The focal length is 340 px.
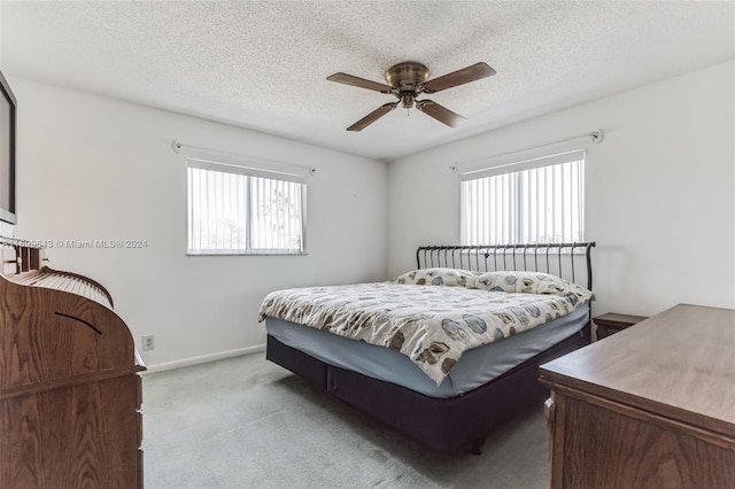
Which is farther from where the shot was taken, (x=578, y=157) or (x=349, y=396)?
(x=578, y=157)

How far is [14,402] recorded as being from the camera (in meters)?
0.78

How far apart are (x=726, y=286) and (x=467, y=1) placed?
254 cm

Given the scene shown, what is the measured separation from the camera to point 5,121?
2027 millimetres

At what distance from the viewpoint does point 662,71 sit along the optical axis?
2484 mm

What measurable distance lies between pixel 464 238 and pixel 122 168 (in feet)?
11.3

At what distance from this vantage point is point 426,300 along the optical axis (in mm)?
2416

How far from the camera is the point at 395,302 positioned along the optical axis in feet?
7.38

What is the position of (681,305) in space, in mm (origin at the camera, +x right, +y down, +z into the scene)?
(2084, 408, 2264)

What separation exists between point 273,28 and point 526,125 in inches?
102

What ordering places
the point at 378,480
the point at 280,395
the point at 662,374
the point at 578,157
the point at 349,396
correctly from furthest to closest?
1. the point at 578,157
2. the point at 280,395
3. the point at 349,396
4. the point at 378,480
5. the point at 662,374

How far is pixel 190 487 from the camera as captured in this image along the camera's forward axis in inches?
60.4

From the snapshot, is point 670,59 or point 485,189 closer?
point 670,59

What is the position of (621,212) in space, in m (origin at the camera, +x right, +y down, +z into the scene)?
(2.10, -0.26, 2.81)

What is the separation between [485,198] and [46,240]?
3.96 meters

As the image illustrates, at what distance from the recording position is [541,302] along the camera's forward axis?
7.48 feet

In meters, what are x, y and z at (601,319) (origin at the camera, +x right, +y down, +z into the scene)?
(1.78, 0.57, 2.60)

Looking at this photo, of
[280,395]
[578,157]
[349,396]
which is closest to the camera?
[349,396]

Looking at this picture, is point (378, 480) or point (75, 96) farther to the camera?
point (75, 96)

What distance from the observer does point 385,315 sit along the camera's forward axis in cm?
187

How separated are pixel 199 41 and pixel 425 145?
2.73 meters

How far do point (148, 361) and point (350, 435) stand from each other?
2.12 m

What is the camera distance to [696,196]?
8.09ft
